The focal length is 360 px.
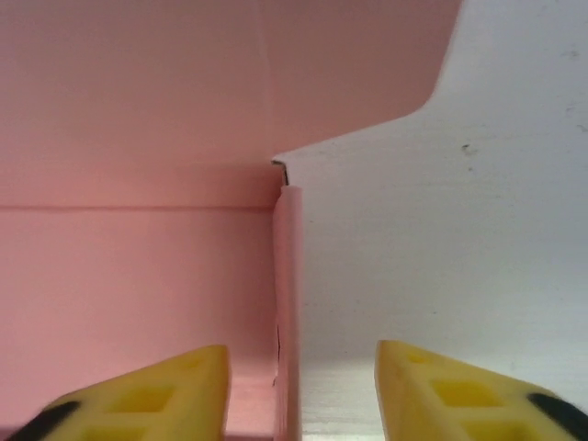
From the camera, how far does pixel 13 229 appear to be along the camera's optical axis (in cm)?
12.5

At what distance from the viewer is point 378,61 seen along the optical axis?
0.419 ft

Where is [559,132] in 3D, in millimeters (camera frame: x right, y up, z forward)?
(94, 31, 127)

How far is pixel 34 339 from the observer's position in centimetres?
12.3

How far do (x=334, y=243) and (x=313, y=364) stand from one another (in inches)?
1.65

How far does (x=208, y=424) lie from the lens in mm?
77

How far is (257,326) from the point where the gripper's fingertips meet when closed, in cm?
3.2

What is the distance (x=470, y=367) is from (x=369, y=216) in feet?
0.199

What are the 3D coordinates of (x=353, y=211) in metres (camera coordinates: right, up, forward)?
(0.020, 0.003, 0.125)

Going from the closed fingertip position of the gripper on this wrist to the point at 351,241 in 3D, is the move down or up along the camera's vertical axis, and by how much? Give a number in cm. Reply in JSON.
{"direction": "up", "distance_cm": 2.8}

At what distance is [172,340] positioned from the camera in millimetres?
122

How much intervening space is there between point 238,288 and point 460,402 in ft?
0.245

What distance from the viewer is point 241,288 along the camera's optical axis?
12.3cm

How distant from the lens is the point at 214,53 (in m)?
0.129

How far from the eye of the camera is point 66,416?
6.1 cm

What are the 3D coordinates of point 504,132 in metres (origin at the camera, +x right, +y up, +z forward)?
(0.074, 0.031, 0.127)

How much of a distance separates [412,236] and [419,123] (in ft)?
0.132

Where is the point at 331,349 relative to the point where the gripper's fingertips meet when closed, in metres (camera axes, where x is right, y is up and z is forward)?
(0.011, -0.009, 0.029)

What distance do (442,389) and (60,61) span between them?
15.8 centimetres

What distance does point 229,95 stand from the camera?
0.127 metres

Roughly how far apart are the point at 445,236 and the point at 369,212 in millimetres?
28

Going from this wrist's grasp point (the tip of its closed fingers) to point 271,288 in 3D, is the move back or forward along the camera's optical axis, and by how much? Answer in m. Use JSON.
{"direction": "forward", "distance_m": 0.030}
